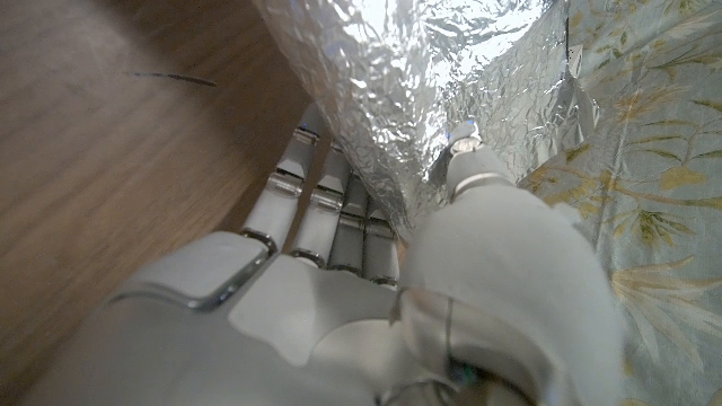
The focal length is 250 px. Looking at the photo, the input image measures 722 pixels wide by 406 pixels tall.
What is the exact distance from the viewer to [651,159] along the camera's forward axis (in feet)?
1.326

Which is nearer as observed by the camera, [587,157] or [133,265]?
[133,265]

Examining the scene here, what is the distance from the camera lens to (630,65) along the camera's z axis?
1.860 ft

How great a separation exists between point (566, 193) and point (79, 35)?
607 mm

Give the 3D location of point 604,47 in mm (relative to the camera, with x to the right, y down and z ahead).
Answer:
(628, -399, 660)

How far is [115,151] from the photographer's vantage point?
124 mm

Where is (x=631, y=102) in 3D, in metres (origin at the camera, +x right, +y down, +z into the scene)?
(0.527, -0.202, 0.497)

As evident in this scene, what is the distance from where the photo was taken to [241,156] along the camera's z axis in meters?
0.165

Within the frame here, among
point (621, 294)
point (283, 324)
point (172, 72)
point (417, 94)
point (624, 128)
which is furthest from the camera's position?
point (624, 128)

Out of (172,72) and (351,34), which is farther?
(172,72)

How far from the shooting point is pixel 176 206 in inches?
5.70

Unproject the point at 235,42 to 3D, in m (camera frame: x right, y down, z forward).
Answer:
(-0.080, -0.096, 0.153)

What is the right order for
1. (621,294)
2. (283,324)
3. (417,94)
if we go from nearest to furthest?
(283,324) → (417,94) → (621,294)

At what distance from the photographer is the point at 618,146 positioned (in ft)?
1.487

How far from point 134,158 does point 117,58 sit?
4.4 centimetres

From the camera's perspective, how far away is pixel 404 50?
79mm

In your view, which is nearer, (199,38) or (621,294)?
(199,38)

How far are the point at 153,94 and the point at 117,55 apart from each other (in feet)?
0.060

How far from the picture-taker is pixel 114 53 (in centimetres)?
11.9

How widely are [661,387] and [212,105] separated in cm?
49.2

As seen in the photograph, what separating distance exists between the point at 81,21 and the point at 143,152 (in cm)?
5.4

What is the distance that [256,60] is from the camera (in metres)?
0.163
